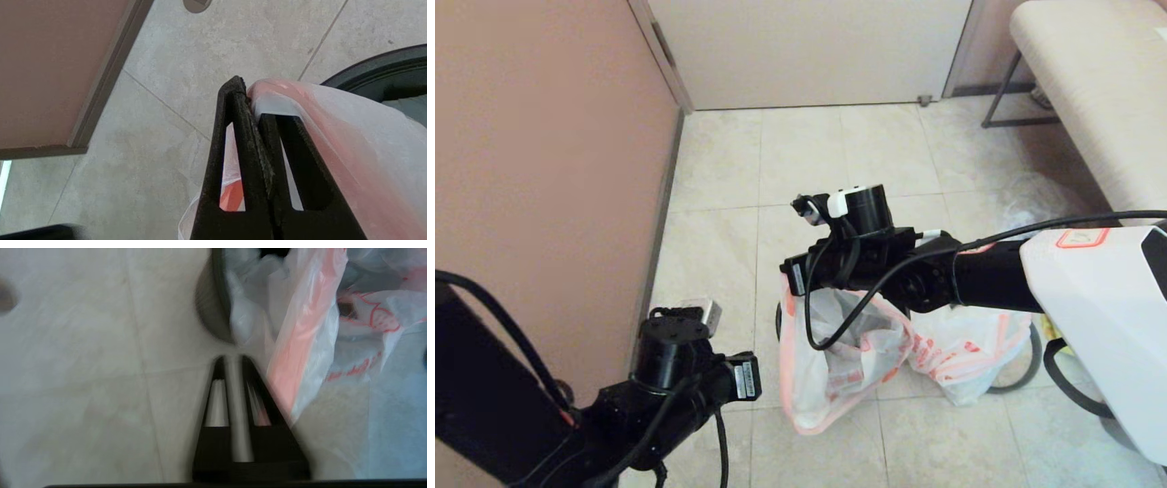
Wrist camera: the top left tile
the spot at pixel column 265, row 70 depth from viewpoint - 0.546 m
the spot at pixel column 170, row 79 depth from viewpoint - 0.641 m
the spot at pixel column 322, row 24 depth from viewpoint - 0.500 m
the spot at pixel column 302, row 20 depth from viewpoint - 0.516 m
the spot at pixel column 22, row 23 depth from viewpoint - 0.542 m
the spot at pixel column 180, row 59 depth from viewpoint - 0.629 m
